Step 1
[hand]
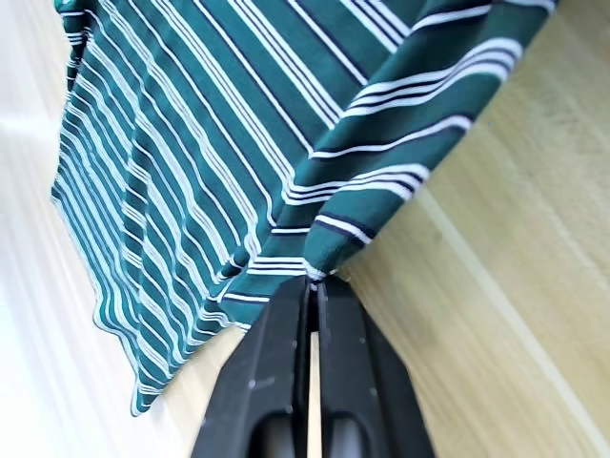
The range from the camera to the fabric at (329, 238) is 3.4 inches.
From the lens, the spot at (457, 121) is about 3.3 inches away.
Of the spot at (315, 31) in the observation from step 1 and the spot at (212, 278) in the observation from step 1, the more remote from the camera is the spot at (212, 278) in the observation from step 1.
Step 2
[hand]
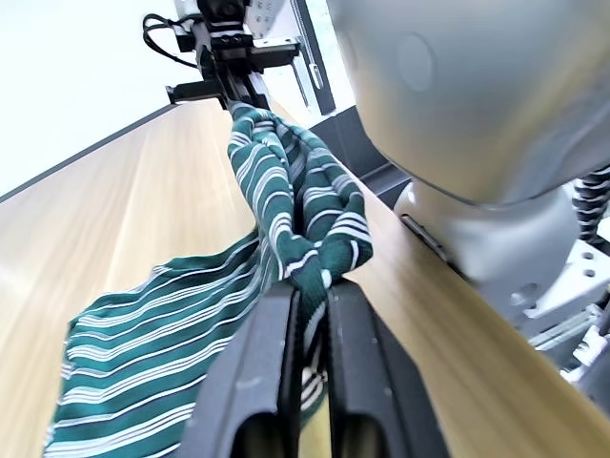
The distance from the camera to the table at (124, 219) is 16.1 inches.
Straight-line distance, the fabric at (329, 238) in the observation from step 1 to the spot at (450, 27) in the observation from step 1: 2.8 inches.
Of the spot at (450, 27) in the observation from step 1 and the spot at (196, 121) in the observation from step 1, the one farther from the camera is the spot at (196, 121) in the observation from step 1.
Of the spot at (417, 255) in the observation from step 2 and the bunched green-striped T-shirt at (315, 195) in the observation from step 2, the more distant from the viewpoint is the spot at (417, 255) in the observation from step 2.
